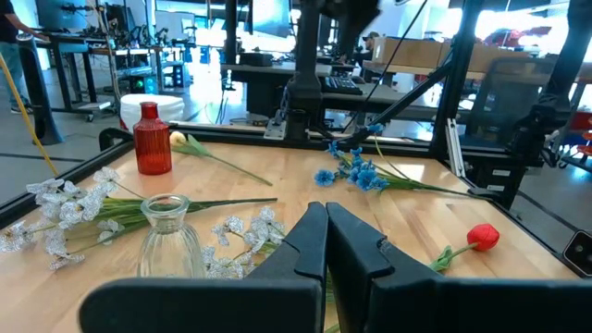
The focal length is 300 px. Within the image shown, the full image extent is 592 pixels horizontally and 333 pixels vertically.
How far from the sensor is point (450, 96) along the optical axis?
717 mm

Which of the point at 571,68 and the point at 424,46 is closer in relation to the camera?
the point at 571,68

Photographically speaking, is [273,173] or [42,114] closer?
[273,173]

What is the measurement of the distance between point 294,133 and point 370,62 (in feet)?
6.608

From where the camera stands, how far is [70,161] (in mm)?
2675

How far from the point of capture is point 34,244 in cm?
33.4

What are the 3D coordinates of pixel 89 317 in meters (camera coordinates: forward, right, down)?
(0.036, -0.025, 0.018)

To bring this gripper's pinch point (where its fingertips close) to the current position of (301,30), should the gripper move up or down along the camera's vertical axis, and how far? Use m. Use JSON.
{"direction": "up", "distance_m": 0.317}

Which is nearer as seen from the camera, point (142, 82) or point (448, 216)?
point (448, 216)

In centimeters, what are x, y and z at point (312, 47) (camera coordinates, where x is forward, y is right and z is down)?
(65.6, 3.0, -26.7)

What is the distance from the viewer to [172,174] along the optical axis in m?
0.566

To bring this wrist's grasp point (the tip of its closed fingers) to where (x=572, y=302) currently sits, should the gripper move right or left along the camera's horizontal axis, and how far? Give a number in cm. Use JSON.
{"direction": "right", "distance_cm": 2.1}

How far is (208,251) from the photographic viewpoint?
1.098ft

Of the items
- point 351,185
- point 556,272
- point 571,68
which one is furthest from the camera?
point 571,68

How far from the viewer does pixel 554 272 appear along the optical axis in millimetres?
373

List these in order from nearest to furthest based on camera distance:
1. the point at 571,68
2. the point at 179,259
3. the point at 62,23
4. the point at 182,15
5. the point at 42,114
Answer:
1. the point at 179,259
2. the point at 571,68
3. the point at 42,114
4. the point at 62,23
5. the point at 182,15

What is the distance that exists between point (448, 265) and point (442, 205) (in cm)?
19.9

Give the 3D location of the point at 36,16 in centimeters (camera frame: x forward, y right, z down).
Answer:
(347.7, -306.5, -179.3)

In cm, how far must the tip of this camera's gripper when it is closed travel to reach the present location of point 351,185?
48.2

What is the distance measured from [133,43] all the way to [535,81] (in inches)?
174.23

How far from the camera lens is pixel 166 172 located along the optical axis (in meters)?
0.568

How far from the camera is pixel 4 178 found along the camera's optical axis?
7.313 feet

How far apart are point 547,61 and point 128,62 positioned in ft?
14.920

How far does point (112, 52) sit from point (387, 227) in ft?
14.727

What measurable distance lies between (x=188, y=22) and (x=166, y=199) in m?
4.726

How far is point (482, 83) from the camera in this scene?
7.466 ft

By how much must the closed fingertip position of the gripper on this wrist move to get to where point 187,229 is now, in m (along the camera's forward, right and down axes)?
(0.149, -0.106, 0.033)
